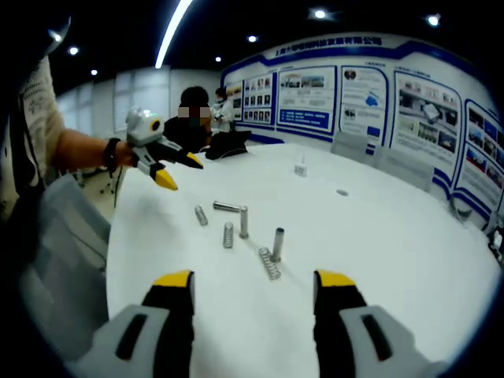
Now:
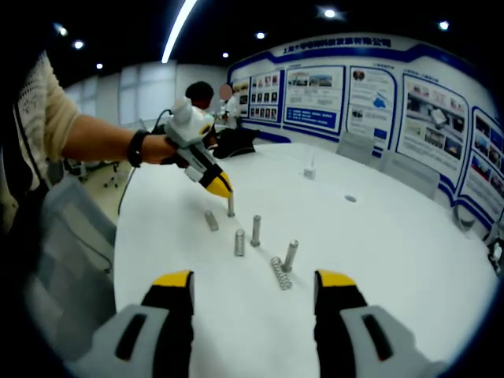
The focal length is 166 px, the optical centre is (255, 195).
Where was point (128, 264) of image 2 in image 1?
[121, 258]
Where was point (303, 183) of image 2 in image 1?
[294, 179]
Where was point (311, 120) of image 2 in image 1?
[304, 121]
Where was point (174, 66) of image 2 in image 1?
[168, 71]
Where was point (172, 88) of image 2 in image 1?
[166, 93]
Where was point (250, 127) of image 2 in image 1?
[244, 130]
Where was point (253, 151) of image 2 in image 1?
[245, 152]
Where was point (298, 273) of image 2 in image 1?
[288, 264]
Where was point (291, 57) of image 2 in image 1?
[283, 59]
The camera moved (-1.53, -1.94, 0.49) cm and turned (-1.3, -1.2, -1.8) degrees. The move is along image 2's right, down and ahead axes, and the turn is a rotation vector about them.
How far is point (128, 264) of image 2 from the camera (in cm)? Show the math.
Same point in image 1: (121, 258)
Lens distortion: too large to triangulate
Estimated depth ≈ 19.7 cm
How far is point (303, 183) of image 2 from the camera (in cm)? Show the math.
Same point in image 1: (294, 179)
Lens distortion: small
With the camera's turn undone = (294, 179) rotated by (1.3, 1.2, 1.8) degrees = (298, 176)
Disparity in y = 176 − 183 = -7 px, too small to triangulate
Estimated depth ≈ 52.2 cm
